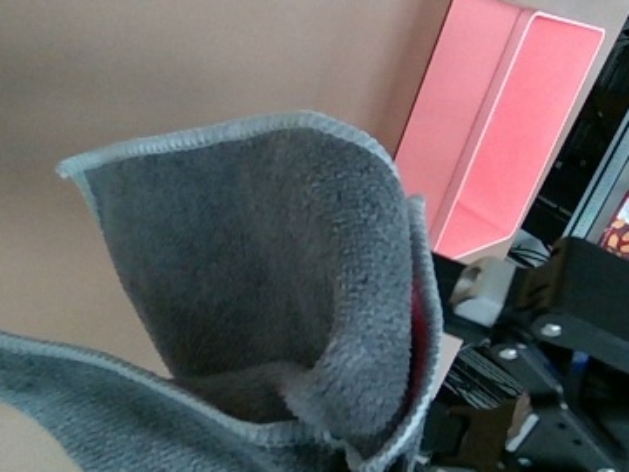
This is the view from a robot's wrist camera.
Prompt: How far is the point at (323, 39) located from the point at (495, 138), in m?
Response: 0.313 metres

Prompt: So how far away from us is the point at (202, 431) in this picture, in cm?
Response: 17.7 centimetres

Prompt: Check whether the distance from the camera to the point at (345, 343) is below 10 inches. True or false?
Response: True

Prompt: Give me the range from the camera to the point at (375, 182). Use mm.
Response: 166 millimetres

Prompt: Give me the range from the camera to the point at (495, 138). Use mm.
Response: 831 millimetres

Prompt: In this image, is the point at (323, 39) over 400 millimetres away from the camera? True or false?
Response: True

